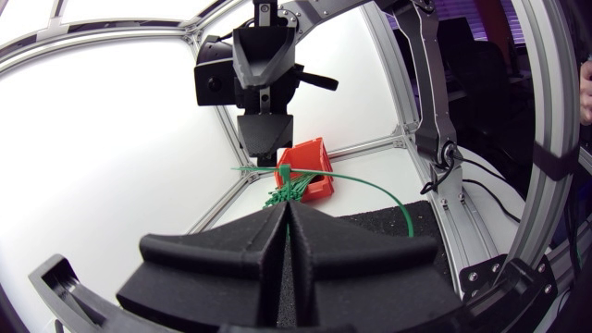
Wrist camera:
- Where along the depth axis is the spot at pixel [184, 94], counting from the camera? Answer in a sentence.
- Looking through the camera, the spot at pixel [184, 94] is about 30 inches away.
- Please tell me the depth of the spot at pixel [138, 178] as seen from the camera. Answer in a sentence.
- From the lens, the spot at pixel [138, 178] is about 20 inches away.
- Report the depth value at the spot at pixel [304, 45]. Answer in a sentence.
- The z-distance from the camera to the spot at pixel [304, 45] is 28 inches.
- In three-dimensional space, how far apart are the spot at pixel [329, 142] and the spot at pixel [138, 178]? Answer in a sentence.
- The spot at pixel [329, 142] and the spot at pixel [138, 178] sit about 28 inches from each other.
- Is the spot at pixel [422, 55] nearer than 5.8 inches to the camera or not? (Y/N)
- N
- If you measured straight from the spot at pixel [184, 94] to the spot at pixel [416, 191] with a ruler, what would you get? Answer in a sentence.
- The direct distance between the spot at pixel [184, 94] and the spot at pixel [416, 191] works out to 34 inches.
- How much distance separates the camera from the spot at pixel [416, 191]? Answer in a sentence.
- From the viewpoint of this photo, the spot at pixel [416, 191] is 17 inches away.
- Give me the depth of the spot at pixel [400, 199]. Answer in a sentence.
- The spot at pixel [400, 199] lies at roughly 17 inches from the camera.
